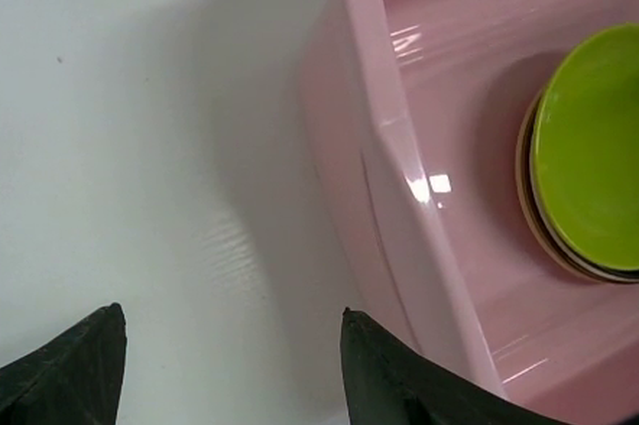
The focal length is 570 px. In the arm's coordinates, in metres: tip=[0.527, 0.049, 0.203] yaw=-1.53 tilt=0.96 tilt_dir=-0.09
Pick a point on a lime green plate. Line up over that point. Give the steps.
Lime green plate: pixel (623, 156)
Going straight down, the gripper lands at: (189, 309)
Offset right in the image ≈ 0.278 m
Offset up in the image ≈ 0.095 m
Image right, in the arm's axes = (cos(yaw), sin(yaw)) = (cos(-1.53), sin(-1.53)) = (0.041, -0.999)
Image up, in the arm's axes = (-sin(yaw), cos(yaw)) = (0.999, 0.041)
Move = offset right × image right + offset up × image up = 0.278 × (0.041, -0.999) + 0.095 × (0.999, 0.041) = (0.106, -0.274) m
Goal = tip + move = (0.527, 0.049) + (0.106, -0.274) = (0.633, -0.225) m
Length of the move = √(0.106² + (-0.274)²) = 0.294 m
Lined up before the move (within 0.02 m)? 0.294 ≥ 0.02, so no
